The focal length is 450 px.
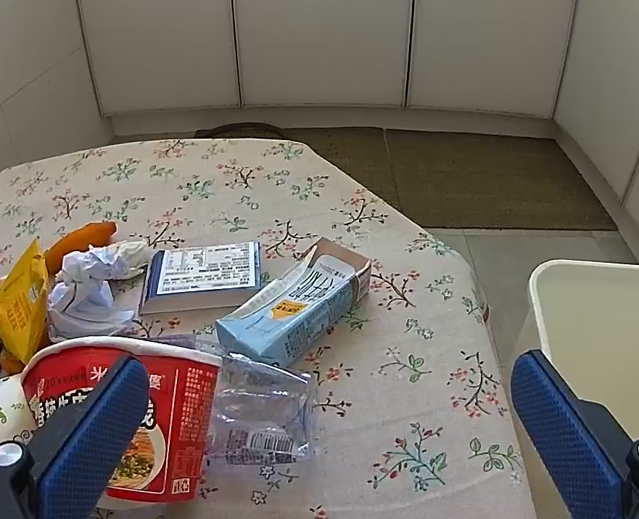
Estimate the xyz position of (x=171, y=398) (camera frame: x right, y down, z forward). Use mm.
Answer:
(-78, 74, 220)

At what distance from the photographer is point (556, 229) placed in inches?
32.33

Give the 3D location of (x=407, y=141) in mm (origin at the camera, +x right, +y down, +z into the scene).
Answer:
(219, -291, 1066)

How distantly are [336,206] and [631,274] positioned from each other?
31.3 cm

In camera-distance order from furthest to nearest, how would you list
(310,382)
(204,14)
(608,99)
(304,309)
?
(204,14), (608,99), (304,309), (310,382)

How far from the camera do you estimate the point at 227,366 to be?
262 millimetres

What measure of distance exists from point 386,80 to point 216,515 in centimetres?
97.6

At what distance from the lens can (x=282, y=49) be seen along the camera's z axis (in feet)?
3.10

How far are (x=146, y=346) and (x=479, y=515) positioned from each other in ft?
0.71

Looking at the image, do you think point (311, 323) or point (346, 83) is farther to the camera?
point (346, 83)

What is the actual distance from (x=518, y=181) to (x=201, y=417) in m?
0.92

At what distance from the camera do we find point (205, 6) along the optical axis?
0.87 metres

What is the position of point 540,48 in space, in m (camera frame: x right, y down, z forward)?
(0.531, -0.500, 0.893)

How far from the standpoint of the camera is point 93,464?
3.06 inches

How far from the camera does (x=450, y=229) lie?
2.717ft

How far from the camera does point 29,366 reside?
0.769ft

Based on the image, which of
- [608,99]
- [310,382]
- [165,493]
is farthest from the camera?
[608,99]

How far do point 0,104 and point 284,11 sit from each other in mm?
634

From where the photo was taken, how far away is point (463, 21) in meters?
0.87

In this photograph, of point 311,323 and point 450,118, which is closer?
point 311,323

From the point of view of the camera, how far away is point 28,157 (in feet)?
2.54

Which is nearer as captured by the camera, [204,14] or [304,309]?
[304,309]

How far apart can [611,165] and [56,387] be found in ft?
3.18
